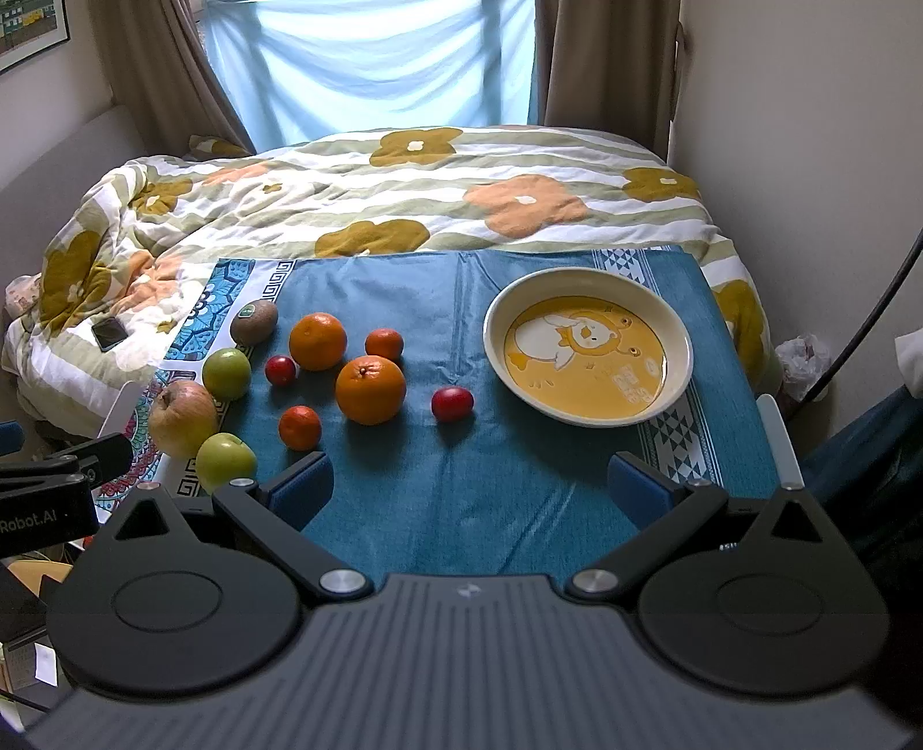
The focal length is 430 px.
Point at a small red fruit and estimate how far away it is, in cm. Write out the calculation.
Position in the image: (453, 402)
Endpoints: (431, 404), (473, 404)
Size in the image = 473 - 431 = 42 px
Real size ≈ 3.6 cm
Distance = focal length × real size / size in the image = 430 × 3.6 / 42 = 36.9 cm
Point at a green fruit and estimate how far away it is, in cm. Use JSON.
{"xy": [225, 371], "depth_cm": 36.9}
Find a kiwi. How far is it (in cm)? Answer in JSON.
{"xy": [254, 323], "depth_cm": 42.4}
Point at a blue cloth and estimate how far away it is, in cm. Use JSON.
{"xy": [505, 490], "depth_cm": 32.8}
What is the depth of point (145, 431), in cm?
36.5
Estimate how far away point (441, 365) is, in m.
0.42
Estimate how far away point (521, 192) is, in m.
1.00
